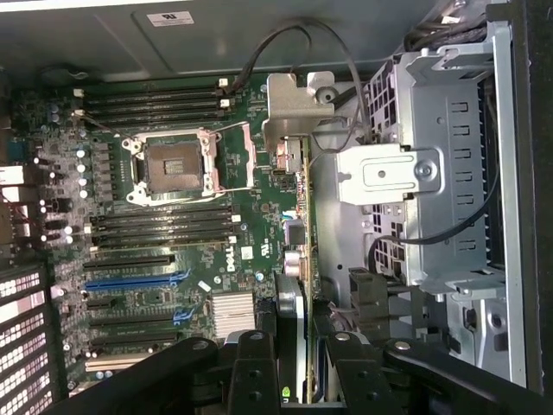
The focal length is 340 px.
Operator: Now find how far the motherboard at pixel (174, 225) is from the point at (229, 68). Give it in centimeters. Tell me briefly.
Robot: 16.8 cm
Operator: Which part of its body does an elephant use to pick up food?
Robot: An elephant uses its trunk to pick up food.
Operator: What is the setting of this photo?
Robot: Inside an open computer case
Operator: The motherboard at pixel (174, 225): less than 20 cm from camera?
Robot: No.
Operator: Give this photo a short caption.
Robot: A robot gripper reaches into an open desktop computer.
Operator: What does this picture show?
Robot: It shows a black gripper over the inside of a computer, with a green circuit board, an empty processor socket, memory slots, cables and grey metal brackets.
